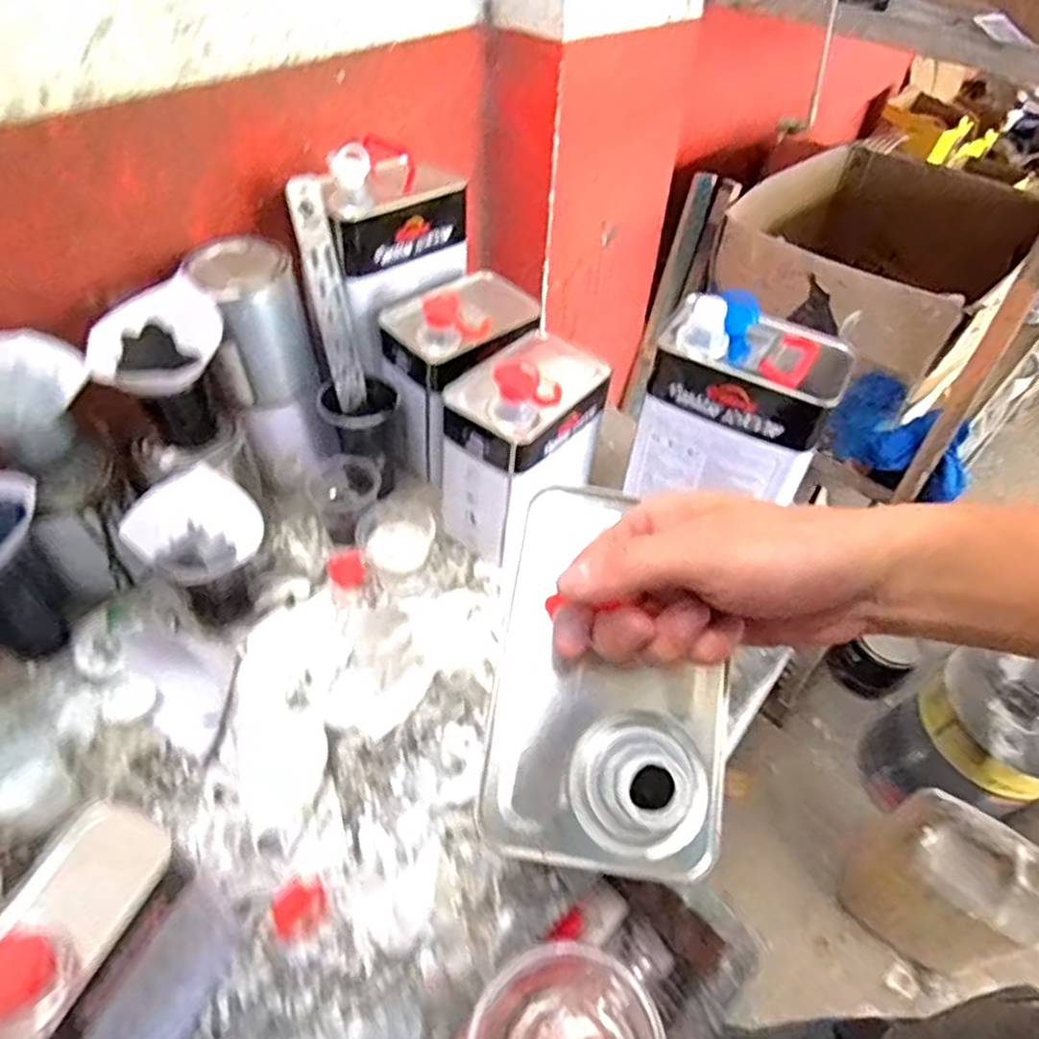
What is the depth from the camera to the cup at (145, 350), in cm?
67.7
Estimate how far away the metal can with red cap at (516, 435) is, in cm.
75.8
